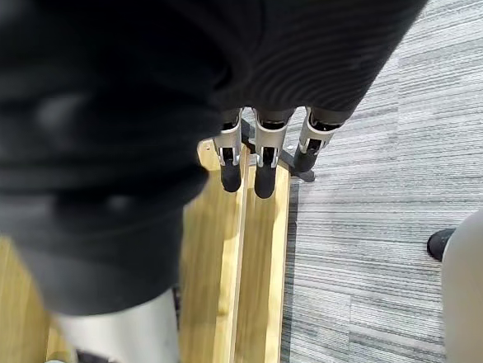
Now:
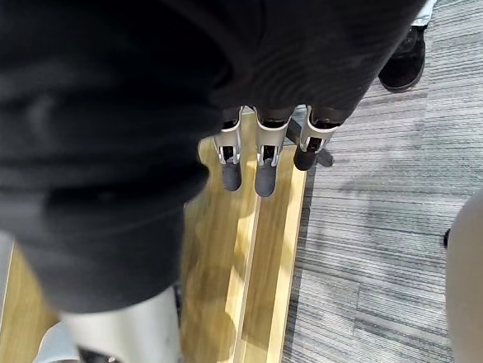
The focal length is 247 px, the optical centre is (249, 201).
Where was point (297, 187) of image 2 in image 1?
[281, 203]
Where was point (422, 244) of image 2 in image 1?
[407, 252]
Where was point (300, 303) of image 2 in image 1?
[294, 320]
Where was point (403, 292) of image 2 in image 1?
[393, 301]
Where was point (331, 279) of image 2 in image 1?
[323, 293]
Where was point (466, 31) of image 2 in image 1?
[429, 47]
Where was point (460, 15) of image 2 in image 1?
[422, 32]
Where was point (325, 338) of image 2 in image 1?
[321, 355]
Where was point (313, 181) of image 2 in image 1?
[297, 197]
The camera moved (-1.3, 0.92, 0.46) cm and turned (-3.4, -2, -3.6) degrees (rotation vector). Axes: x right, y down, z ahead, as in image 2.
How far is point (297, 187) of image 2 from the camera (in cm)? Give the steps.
Match in image 1: (281, 203)
Lens distortion: small
Without the rotation = (281, 203) rotated by (3.4, 2, 3.6) degrees = (290, 191)
Parallax in x = 290 - 297 = -7 px, too small to triangulate
Estimated depth ~ 55.7 cm
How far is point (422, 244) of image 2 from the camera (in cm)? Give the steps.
Match in image 1: (407, 252)
Lens distortion: small
Without the rotation = (407, 252) rotated by (3.4, 2, 3.6) degrees = (414, 248)
Parallax in x = 414 - 422 = -8 px, too small to triangulate
Estimated depth ~ 48.9 cm
